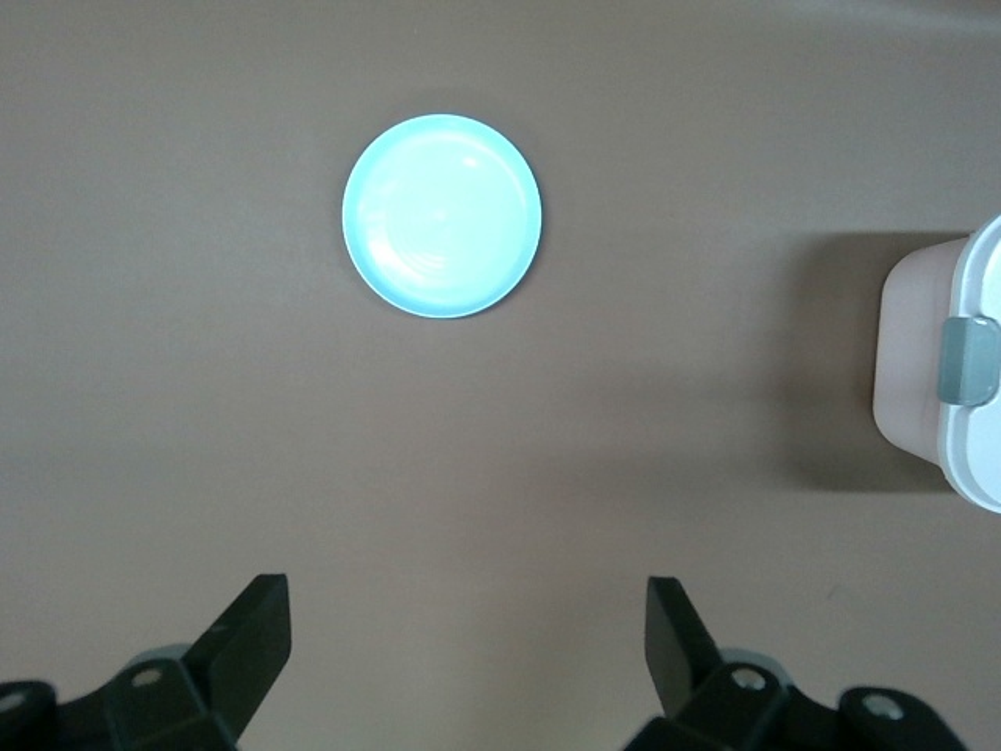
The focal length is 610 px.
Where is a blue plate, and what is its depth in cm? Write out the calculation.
Location: (443, 204)
Opposite edges: (441, 114), (441, 316)
Size in pixels = 316 - 114 = 202 px
Physical size ≈ 18.5 cm
Depth = focal length * physical size / size in pixels = 610 * 18.5 / 202 = 55.9 cm
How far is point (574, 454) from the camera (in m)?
0.605
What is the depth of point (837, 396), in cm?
59.8
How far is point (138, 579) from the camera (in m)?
0.621
